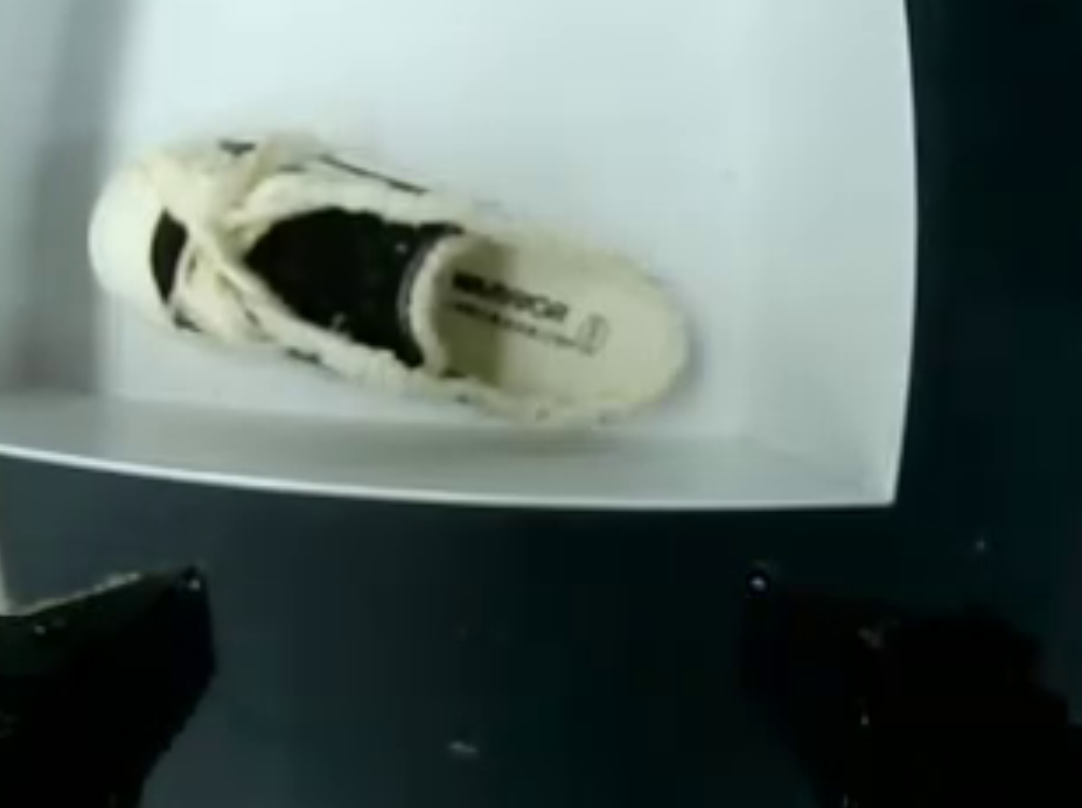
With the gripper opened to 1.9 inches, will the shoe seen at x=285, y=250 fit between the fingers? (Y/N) N.
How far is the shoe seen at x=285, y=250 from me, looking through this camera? 11.3 inches.
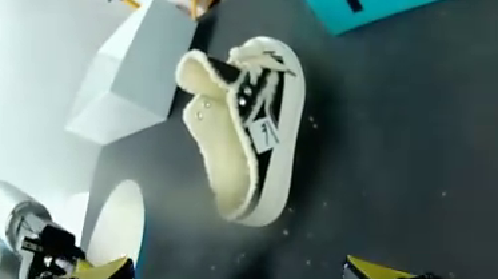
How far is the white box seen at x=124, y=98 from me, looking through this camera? 20.0 inches.
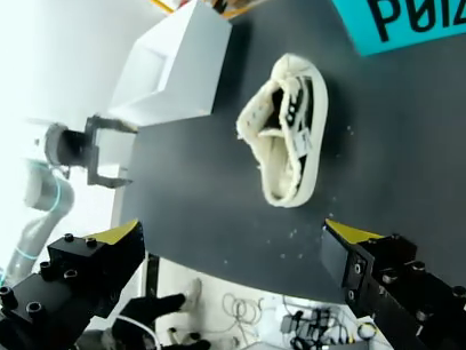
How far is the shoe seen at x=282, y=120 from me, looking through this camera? 12.7 inches.
